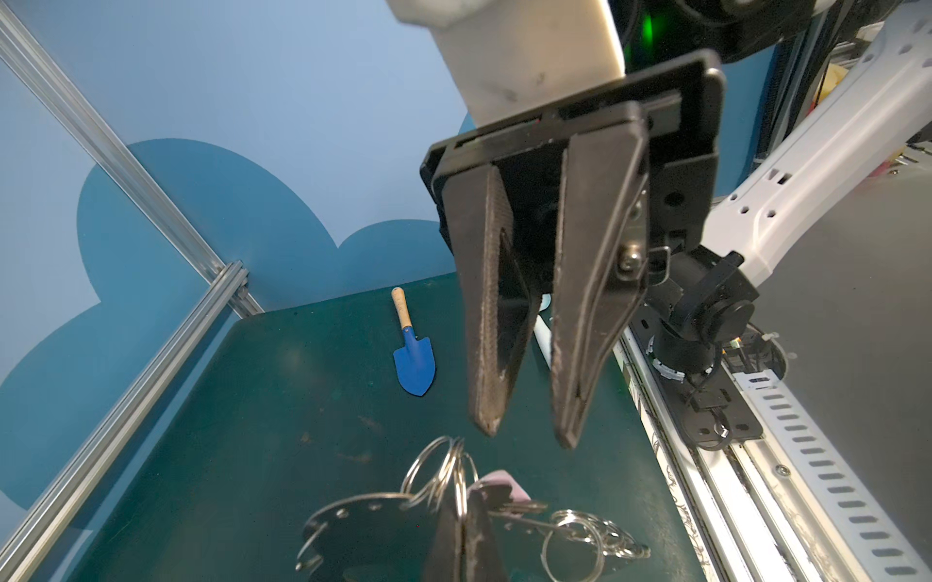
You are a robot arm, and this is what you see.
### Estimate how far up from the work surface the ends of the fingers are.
The tips are 26.6 cm up.

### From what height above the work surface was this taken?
It's 36.5 cm up.

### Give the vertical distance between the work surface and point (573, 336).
It's 29.9 cm up.

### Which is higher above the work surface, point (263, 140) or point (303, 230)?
Point (263, 140) is higher.

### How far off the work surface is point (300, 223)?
It's 13.5 cm up.

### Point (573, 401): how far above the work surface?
Its height is 29.0 cm.

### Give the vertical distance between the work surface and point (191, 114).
Its height is 32.0 cm.

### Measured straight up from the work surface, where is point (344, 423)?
It's 0.0 cm up.

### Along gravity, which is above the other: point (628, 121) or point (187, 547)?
It's point (628, 121).

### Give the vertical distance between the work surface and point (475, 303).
Its height is 30.1 cm.

